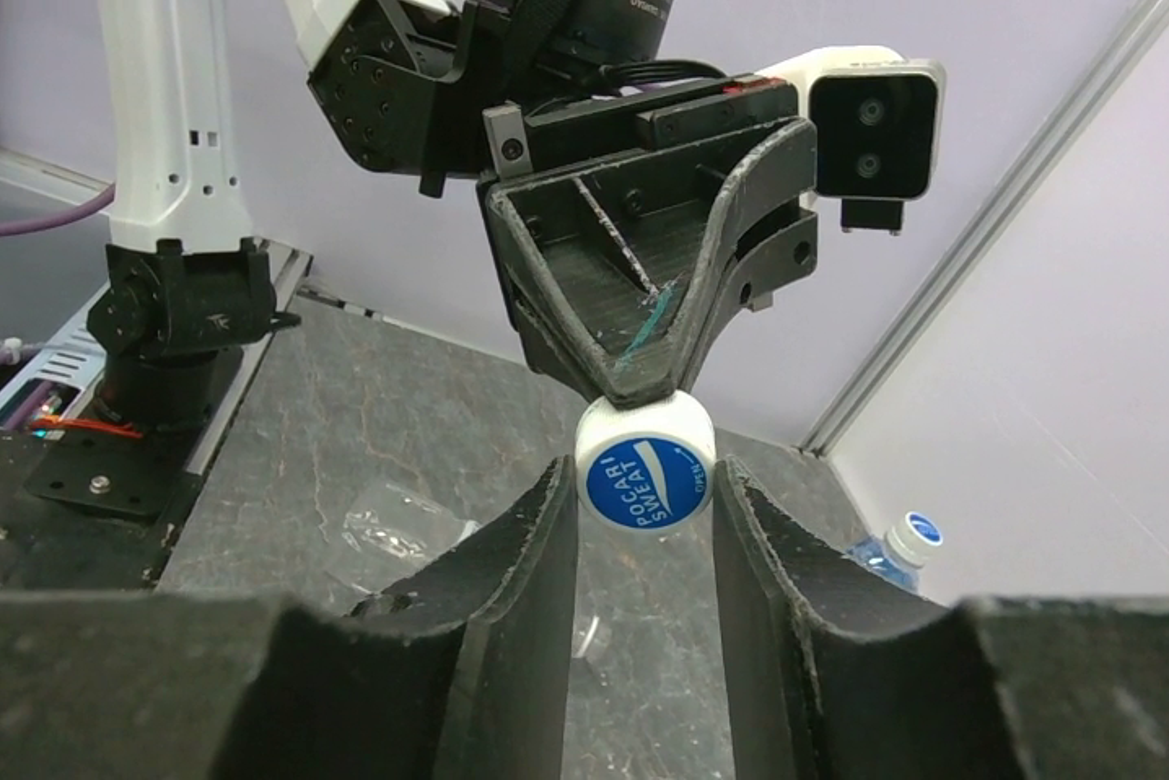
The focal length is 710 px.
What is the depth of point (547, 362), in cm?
18.5
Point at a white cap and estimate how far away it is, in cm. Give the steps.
Pixel: (645, 446)
Edge pixels: (641, 407), (652, 532)
Span in pixels = √((652 − 641)² + (532 − 407)²) = 125 px
Actual span ≈ 2.6 cm
Distance from the camera = focal length × actual span / span in pixels = 710 × 2.6 / 125 = 14.8 cm
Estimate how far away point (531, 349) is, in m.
0.200
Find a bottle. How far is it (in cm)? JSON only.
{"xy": [894, 556], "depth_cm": 47.1}
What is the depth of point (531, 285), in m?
0.172
